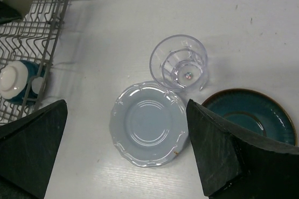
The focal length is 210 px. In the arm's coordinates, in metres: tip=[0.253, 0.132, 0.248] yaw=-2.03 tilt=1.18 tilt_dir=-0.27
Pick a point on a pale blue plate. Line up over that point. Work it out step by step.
Pale blue plate: at (149, 124)
Spot straight below the gripper: (192, 124)
Offset right in the picture ≈ -0.078 m
Offset up in the picture ≈ 0.002 m
Picture right, in the arm's axes = (cos(yaw), sin(yaw)) = (cos(-2.03), sin(-2.03)) = (-0.443, -0.896)
Picture up, in the arm's axes = (-sin(yaw), cos(yaw)) = (0.896, -0.443)
Move = offset right * picture right + offset up * picture up = -0.078 * (-0.443, -0.896) + 0.002 * (0.896, -0.443) = (0.036, 0.069) m
New position = tip + move = (0.253, 0.132) + (0.036, 0.069) = (0.289, 0.201) m
Distance to move = sqrt(0.036^2 + 0.069^2) = 0.078 m
Lined up already (within 0.02 m)? 0.078 >= 0.02, so no
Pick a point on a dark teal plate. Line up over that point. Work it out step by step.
Dark teal plate: at (253, 113)
Spot straight below the gripper: (192, 124)
Offset right in the picture ≈ 0.092 m
Offset up in the picture ≈ 0.012 m
Picture right, in the arm's axes = (cos(yaw), sin(yaw)) = (cos(-2.03), sin(-2.03)) = (-0.443, -0.896)
Picture up, in the arm's axes = (-sin(yaw), cos(yaw)) = (0.896, -0.443)
Move = offset right * picture right + offset up * picture up = 0.092 * (-0.443, -0.896) + 0.012 * (0.896, -0.443) = (-0.030, -0.088) m
New position = tip + move = (0.253, 0.132) + (-0.030, -0.088) = (0.223, 0.044) m
Distance to move = sqrt((-0.030)^2 + (-0.088)^2) = 0.093 m
Lined up already (within 0.02 m)? 0.093 >= 0.02, so no
